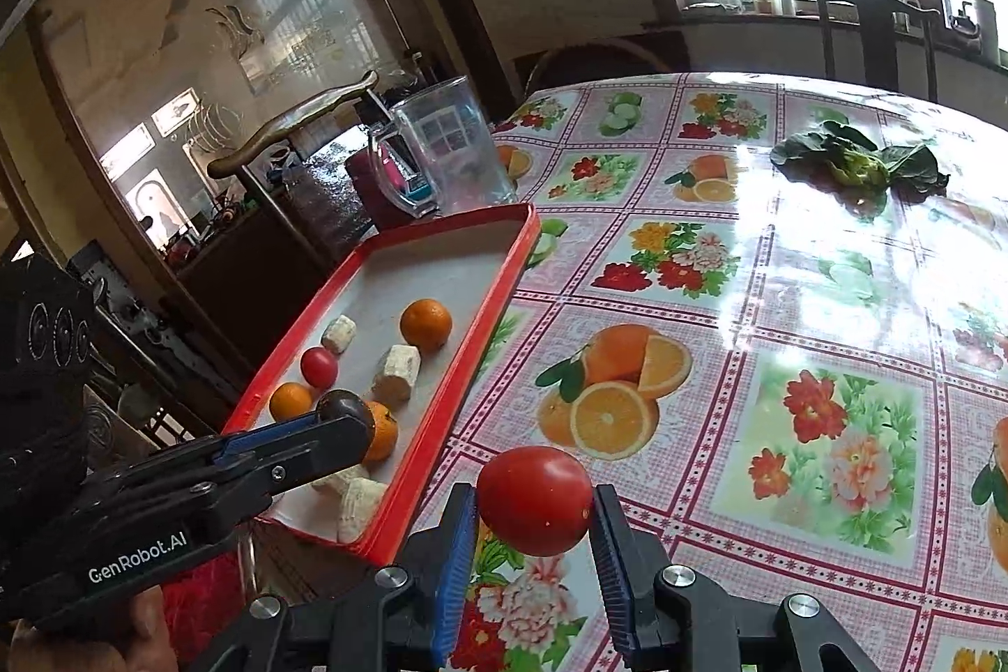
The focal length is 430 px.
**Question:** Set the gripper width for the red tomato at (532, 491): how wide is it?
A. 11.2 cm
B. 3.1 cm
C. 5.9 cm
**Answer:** B. 3.1 cm

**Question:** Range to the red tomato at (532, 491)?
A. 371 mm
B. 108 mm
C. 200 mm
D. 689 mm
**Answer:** B. 108 mm

